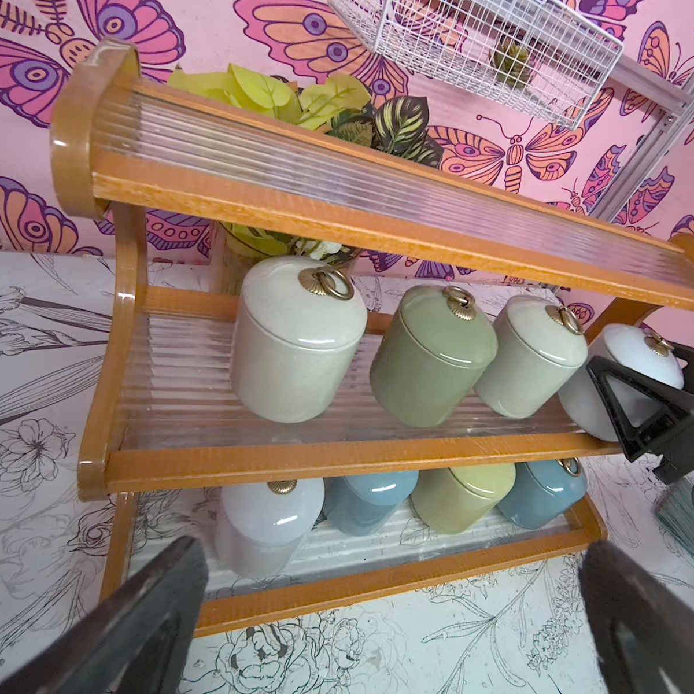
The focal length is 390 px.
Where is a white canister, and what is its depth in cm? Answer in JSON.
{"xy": [539, 333], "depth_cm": 29.6}
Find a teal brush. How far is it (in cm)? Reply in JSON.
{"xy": [674, 507], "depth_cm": 55.7}
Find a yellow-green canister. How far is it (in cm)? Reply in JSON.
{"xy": [454, 495], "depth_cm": 35.9}
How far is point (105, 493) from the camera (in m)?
0.192
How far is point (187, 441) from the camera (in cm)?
22.8
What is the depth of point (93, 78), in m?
0.146
